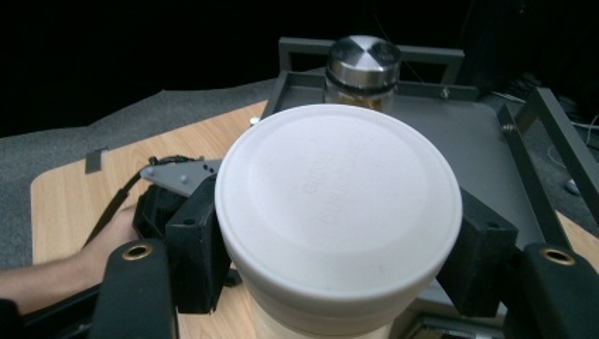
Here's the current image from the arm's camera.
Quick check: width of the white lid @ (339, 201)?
around 5.4 cm
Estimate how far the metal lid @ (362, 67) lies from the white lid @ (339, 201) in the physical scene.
around 18.3 cm
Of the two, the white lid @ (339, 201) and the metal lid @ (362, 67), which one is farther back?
the metal lid
